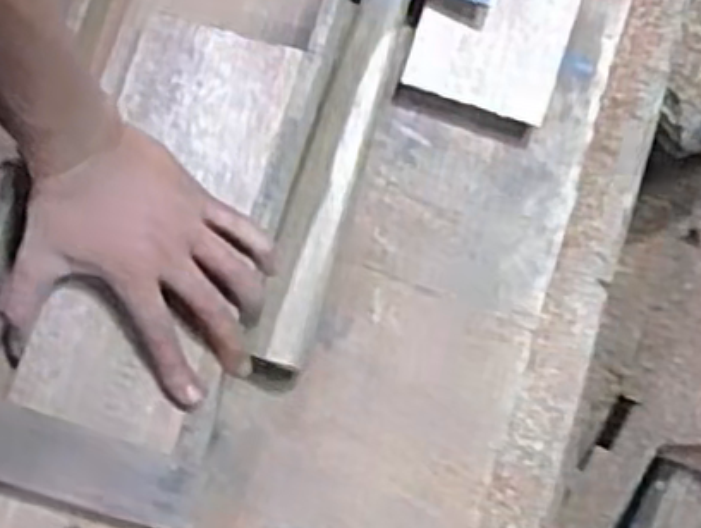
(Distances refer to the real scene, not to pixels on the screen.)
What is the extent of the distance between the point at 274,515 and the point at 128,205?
23.7 cm

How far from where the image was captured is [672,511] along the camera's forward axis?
1.362 metres

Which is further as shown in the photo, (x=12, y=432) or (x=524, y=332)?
(x=524, y=332)

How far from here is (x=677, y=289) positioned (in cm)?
121.9

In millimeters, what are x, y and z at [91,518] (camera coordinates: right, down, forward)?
(-150, 148, 622)

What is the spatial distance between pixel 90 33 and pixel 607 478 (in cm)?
78.0

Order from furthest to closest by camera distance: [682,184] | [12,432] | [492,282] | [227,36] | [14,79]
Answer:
[682,184], [492,282], [227,36], [12,432], [14,79]

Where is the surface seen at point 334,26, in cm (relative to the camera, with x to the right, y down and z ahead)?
(-1.1, -15.7, 71.2)

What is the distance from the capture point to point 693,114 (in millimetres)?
982

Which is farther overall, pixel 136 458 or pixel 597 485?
pixel 597 485

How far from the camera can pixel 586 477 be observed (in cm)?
123.1

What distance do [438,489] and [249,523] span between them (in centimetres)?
12.9

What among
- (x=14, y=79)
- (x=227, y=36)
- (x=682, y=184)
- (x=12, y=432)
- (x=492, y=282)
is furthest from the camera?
(x=682, y=184)

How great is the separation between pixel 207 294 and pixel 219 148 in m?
0.101

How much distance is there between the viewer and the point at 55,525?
0.626 m

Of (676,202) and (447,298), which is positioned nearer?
(447,298)

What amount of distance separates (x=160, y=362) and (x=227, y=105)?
17.3 cm

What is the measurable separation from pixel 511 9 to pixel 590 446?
0.605 m

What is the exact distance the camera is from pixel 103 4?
0.743 metres

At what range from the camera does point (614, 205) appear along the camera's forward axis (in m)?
0.810

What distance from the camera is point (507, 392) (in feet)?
2.473

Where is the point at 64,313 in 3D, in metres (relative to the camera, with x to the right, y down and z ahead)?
(-0.175, 0.031, 0.653)

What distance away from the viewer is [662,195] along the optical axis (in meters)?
1.179
